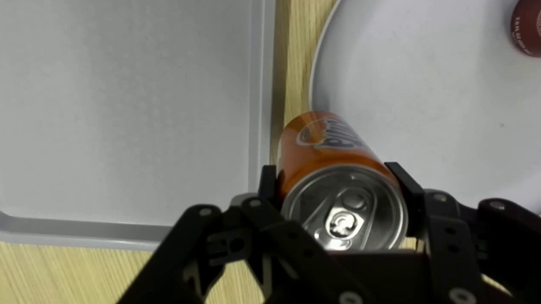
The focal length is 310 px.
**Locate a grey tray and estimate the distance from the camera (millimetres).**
[145, 104], 273 mm

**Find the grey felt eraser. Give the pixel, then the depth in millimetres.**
not in view

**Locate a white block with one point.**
white block not found

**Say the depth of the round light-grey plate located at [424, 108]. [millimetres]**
roughly 261 mm

